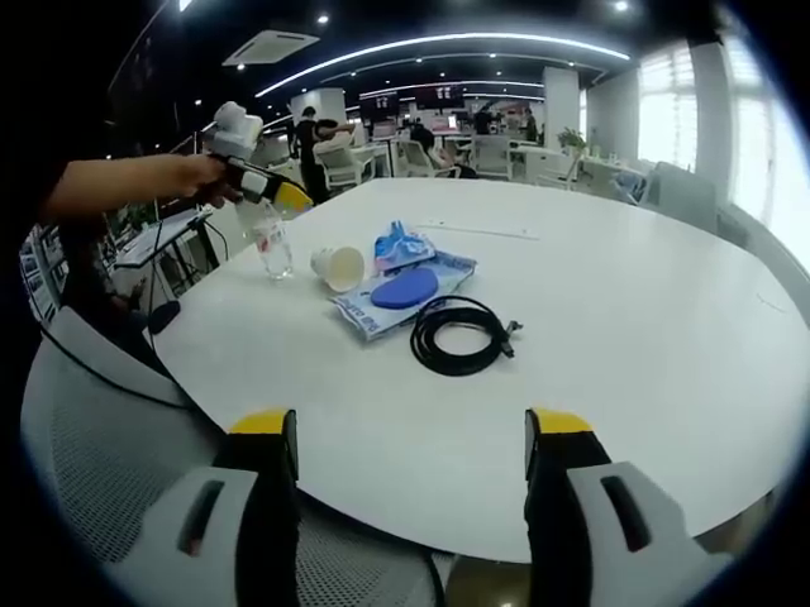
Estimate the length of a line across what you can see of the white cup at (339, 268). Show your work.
True span: about 8.3 cm
Edges: (314, 272), (364, 266)
Span in pixels = sqrt((364 - 314)^2 + (272 - 266)^2) = 50 px
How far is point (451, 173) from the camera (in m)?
2.46
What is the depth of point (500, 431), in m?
0.21
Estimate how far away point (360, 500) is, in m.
0.17
